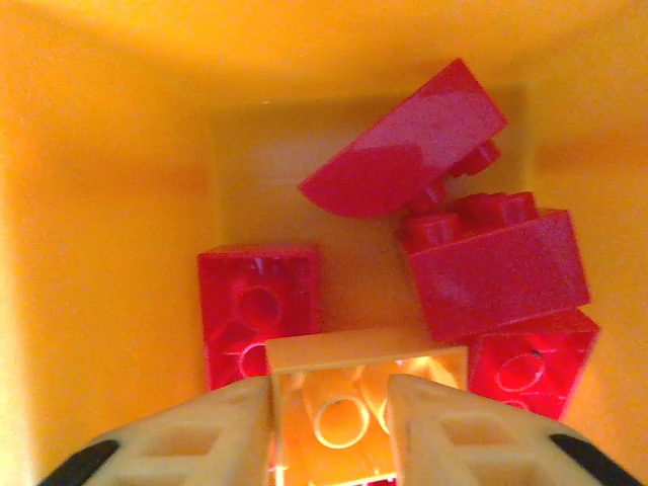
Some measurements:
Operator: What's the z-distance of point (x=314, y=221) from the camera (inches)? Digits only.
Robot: 4.9
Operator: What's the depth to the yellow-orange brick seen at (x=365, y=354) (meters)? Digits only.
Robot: 0.087
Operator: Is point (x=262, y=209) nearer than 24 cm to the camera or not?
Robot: yes
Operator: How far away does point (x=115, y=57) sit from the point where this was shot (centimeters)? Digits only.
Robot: 7.9
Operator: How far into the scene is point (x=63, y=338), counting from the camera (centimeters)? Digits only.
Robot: 6.8
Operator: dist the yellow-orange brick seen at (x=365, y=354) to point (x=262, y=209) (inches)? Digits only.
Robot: 2.3
